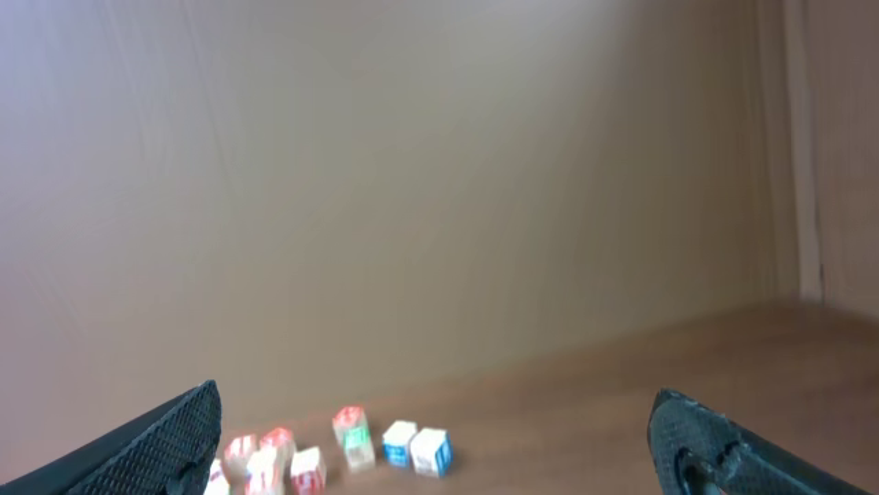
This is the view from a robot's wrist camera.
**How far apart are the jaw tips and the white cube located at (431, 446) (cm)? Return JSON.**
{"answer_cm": 40.2}

